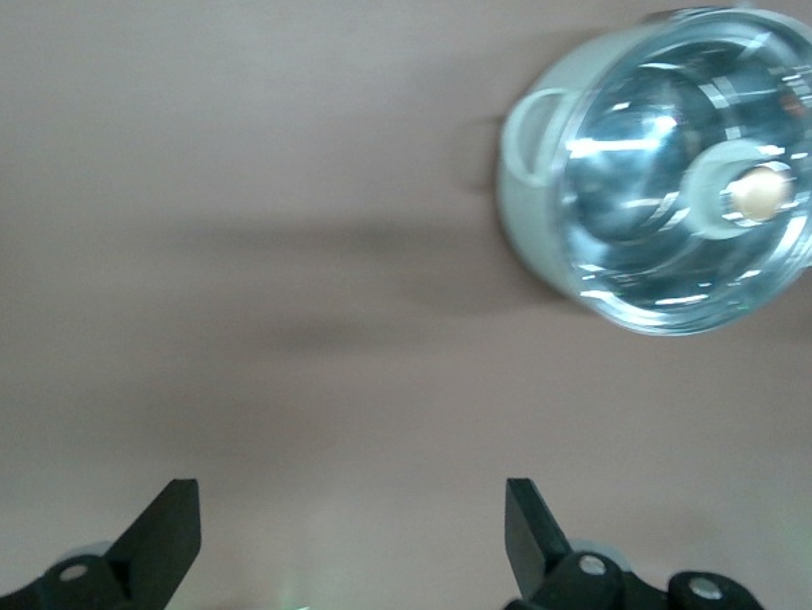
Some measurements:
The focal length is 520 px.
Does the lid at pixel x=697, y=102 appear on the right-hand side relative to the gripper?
Yes.

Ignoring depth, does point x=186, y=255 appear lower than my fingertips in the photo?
No.

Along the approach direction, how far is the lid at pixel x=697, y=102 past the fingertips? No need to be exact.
Approx. 0.29 m.

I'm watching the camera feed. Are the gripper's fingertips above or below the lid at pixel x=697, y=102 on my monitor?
Below.

